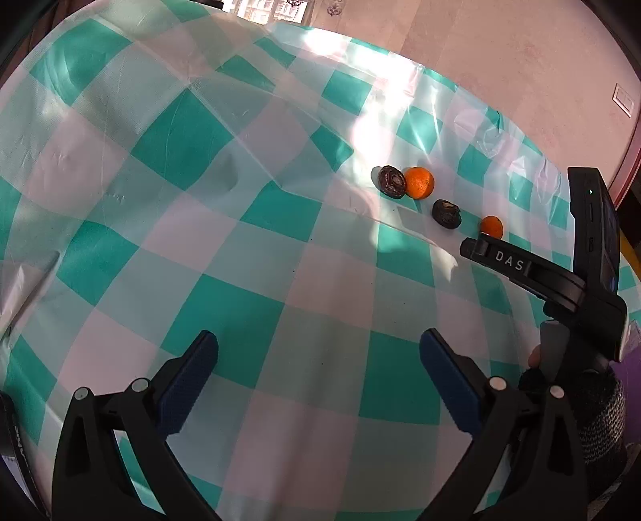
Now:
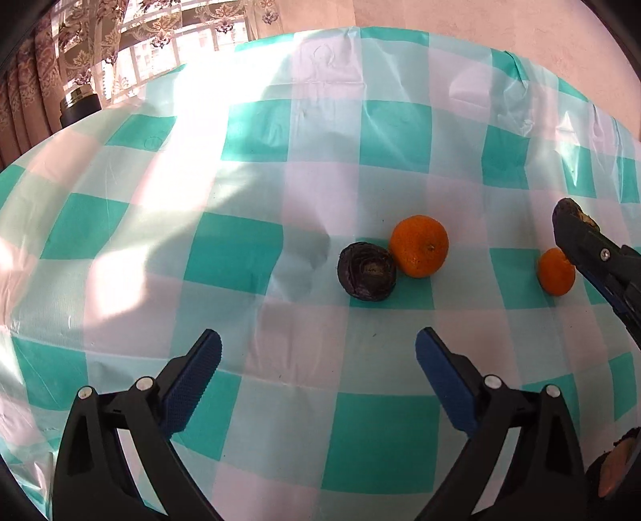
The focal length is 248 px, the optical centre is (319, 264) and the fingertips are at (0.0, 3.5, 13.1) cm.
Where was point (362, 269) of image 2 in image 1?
[392, 178]
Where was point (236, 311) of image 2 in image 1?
[319, 173]
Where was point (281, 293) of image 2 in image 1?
[344, 175]
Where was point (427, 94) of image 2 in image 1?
[443, 116]
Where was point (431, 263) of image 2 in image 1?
[425, 190]
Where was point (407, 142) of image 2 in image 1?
[424, 135]
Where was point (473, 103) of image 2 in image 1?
[465, 129]
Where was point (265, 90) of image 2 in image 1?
[359, 73]
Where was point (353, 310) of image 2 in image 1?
[381, 197]
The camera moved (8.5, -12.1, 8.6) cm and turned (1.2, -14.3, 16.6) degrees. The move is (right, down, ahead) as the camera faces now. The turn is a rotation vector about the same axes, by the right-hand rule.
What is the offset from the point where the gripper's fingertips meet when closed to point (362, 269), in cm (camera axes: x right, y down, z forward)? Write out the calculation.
In image 1: (392, 178)
Lens distortion: too large to triangulate
Depth ≈ 14.7 cm
Right of the camera = (x − centre x) × depth ÷ focal length = (362 − 319) × 14.7 ÷ 248 = 2.5 cm
Down from the camera = (y − centre y) × depth ÷ focal length = (269 − 264) × 14.7 ÷ 248 = 0.3 cm
Offset = (right, down, depth) − fingertips = (2.5, 0.3, 14.7) − (0.0, 3.5, 13.1) = (2.5, -3.2, 1.6) cm
Between the fingers? no
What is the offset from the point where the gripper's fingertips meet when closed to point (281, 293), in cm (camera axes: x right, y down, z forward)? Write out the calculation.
In image 1: (344, 175)
Lens distortion: small
Without the rotation = (344, 175) rotated by (-1.2, 14.3, -16.6) degrees = (381, 164)
Shift in y = 164 − 293 = -129 px
Pixels from centre = 164 − 264 = -100 px
Depth = (focal length × move down − pixels from centre × move ahead) ÷ shift = (248 × (-12.1) − (-100) × 8.6) ÷ (-129) = (-3000.8 − (-860)) ÷ (-129) = -2140.8 ÷ (-129) = 16.6 cm
Right of the camera = (x − centre x) × depth ÷ focal length = (281 − 319) × 16.6 ÷ 248 = -2.5 cm
Down from the camera = (y − centre y) × depth ÷ focal length = (293 − 264) × 16.6 ÷ 248 = 1.9 cm
Offset = (right, down, depth) − fingertips = (-2.5, 1.9, 16.6) − (0.0, 3.5, 13.1) = (-2.5, -1.6, 3.5) cm
Between the fingers? no
